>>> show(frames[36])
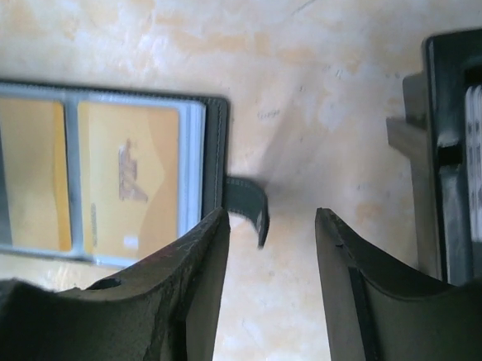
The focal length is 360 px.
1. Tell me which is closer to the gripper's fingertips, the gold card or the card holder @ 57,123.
gold card
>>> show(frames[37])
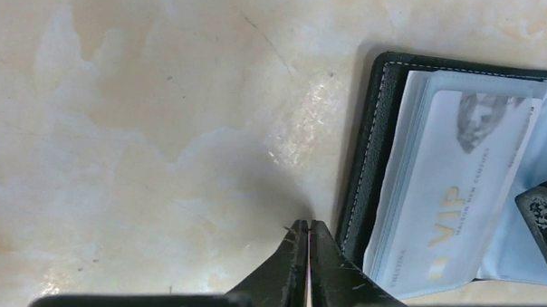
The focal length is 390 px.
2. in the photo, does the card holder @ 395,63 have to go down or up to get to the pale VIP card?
down
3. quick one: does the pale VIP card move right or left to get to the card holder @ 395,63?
left
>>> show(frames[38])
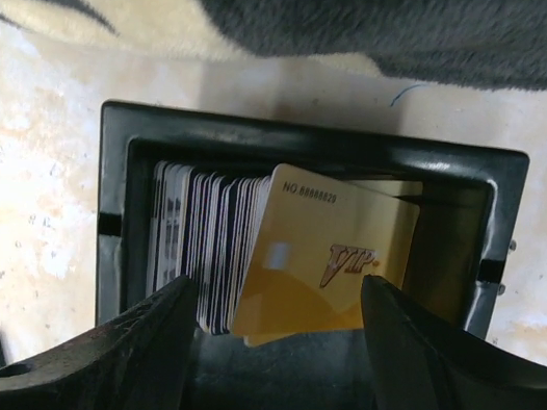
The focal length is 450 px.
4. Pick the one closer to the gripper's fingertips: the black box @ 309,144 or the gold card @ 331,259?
gold card
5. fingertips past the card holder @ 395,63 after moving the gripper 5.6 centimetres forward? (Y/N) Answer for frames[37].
Y
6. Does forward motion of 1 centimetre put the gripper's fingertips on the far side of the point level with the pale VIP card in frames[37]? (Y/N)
N
